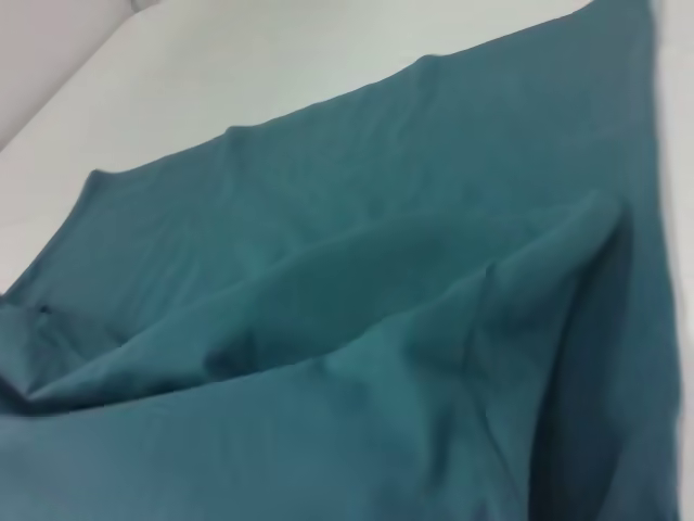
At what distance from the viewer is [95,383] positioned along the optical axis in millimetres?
415

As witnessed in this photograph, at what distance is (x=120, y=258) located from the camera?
0.54 m

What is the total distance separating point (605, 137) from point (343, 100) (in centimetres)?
24.7

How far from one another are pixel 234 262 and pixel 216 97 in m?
0.31

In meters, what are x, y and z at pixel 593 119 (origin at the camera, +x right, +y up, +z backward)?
(0.136, 0.081, -0.374)

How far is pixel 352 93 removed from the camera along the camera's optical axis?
54.6 centimetres

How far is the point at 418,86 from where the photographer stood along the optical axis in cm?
50.1

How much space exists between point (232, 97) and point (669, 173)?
473 millimetres

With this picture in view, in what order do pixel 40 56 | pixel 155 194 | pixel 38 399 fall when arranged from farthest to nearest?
pixel 40 56
pixel 155 194
pixel 38 399

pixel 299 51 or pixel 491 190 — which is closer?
pixel 491 190

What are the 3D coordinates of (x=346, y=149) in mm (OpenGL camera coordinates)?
(-5, 85, -489)

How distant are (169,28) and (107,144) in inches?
13.31

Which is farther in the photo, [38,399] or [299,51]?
[299,51]

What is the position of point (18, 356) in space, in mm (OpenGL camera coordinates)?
(-244, -68, -484)

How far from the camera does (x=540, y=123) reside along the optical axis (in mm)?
397

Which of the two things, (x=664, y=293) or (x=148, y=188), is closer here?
(x=664, y=293)

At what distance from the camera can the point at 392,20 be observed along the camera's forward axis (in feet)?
2.02

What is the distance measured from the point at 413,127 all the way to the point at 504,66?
75 mm

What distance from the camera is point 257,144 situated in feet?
1.86

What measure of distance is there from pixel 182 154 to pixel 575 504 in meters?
0.50

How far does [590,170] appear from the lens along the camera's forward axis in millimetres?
348

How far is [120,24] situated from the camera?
47.87 inches

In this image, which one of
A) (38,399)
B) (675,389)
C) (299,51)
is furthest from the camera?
(299,51)
